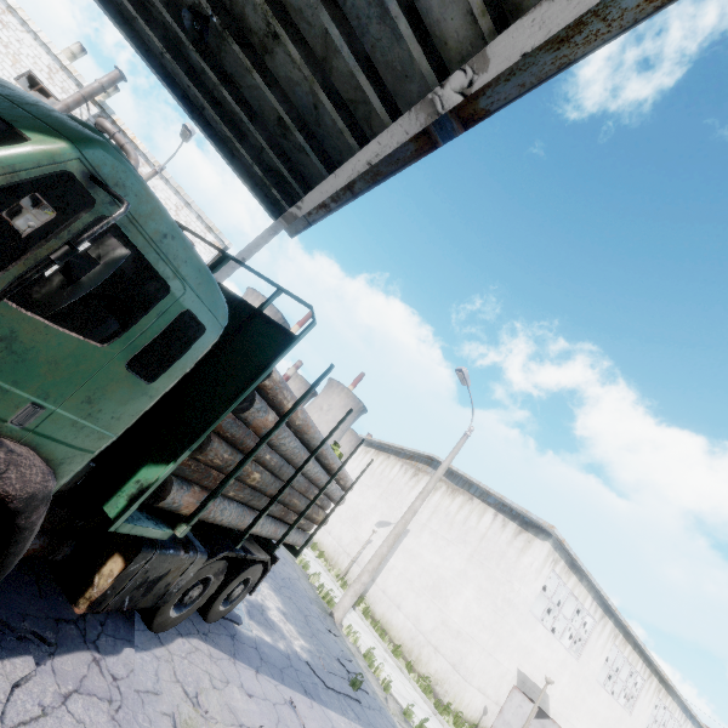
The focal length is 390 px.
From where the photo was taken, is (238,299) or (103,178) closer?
(103,178)

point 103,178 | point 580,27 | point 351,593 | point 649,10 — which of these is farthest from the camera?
point 351,593

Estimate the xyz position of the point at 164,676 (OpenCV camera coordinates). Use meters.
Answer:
(-2.59, 4.05, 5.02)

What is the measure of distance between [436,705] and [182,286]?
17202mm

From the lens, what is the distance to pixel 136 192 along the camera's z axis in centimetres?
242

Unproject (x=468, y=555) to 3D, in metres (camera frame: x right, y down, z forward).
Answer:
(4.99, 9.10, 18.38)

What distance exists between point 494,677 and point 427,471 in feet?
34.5

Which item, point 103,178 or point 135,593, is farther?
point 135,593

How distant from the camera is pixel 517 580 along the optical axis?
638 inches

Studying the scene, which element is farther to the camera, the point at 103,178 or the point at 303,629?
the point at 303,629

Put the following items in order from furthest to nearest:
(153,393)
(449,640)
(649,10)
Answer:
1. (449,640)
2. (649,10)
3. (153,393)

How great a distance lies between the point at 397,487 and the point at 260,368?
22421 mm

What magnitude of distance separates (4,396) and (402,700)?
14103mm

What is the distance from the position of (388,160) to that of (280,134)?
3345 millimetres

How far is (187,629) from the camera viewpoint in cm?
635

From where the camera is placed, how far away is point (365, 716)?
343 inches

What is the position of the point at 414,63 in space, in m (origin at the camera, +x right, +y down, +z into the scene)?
(0.76, -4.52, 5.88)

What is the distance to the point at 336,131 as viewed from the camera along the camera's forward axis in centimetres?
778

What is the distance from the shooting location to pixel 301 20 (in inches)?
255

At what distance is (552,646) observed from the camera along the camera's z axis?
17437 mm

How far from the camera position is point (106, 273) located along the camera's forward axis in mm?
2045

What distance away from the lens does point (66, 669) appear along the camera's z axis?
404 centimetres

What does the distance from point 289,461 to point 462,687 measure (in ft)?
48.9
